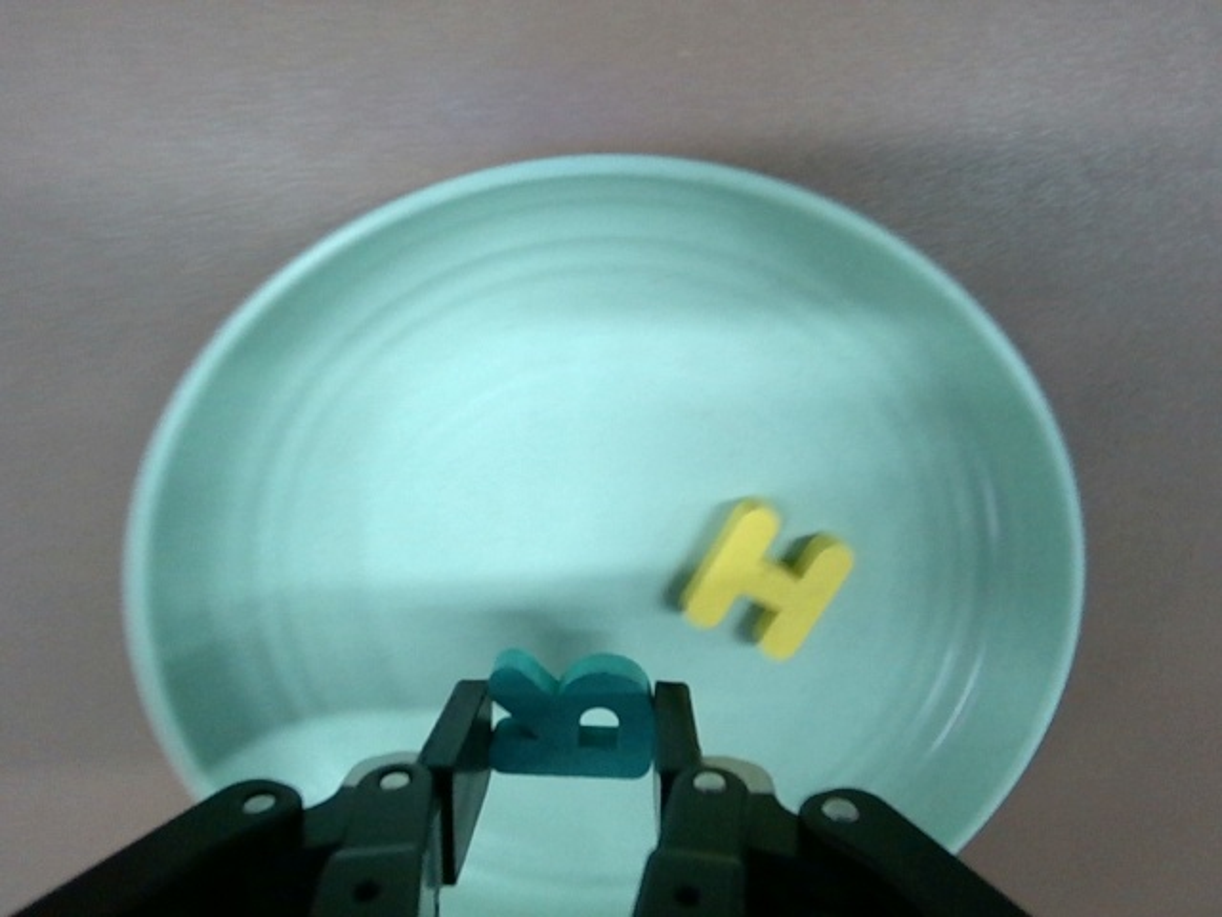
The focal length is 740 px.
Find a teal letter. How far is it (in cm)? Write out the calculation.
Pixel: (569, 709)
Edges: (505, 712), (654, 718)
Span in the image = √((654 − 505)² + (718 − 712)²) = 149 px
True span ≈ 3.0 cm
Distance from the camera = focal length × true span ÷ span in the image = 740 × 3.0 ÷ 149 = 14.9 cm
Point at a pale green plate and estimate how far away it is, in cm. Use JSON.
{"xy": [380, 438], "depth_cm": 16.5}
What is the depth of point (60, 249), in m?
0.154
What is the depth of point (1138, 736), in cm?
20.3
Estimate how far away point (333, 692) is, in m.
0.183
